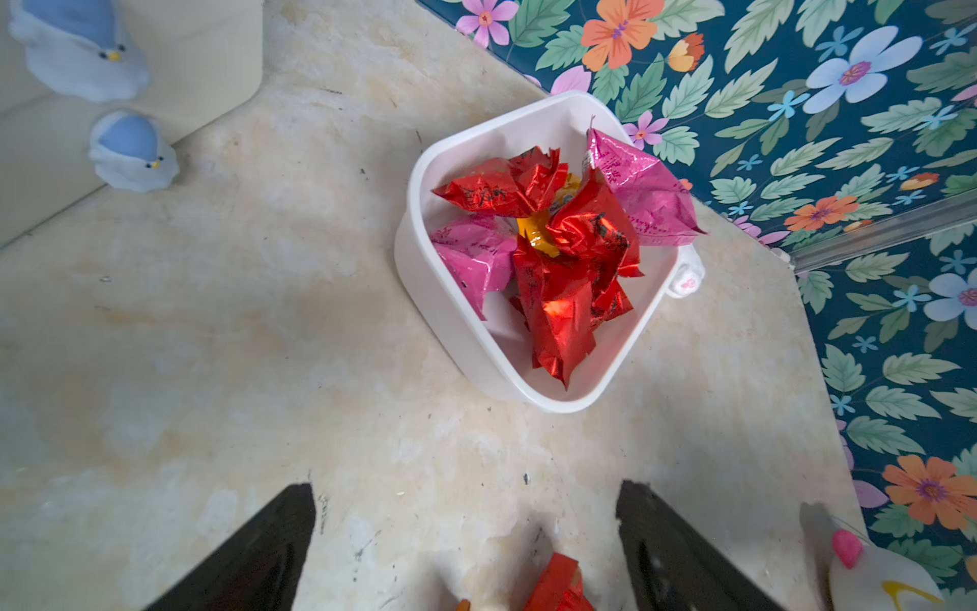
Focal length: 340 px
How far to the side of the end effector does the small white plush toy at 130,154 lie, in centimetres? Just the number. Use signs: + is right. -14.4
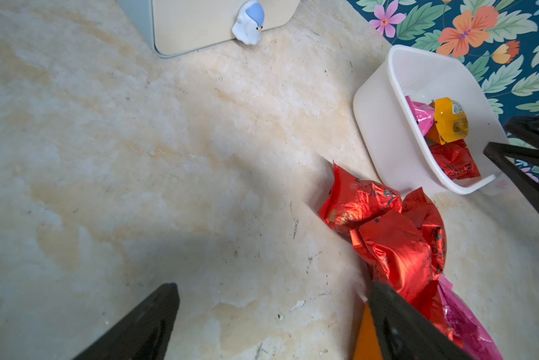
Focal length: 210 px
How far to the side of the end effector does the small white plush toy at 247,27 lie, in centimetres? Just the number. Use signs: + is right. -2.8
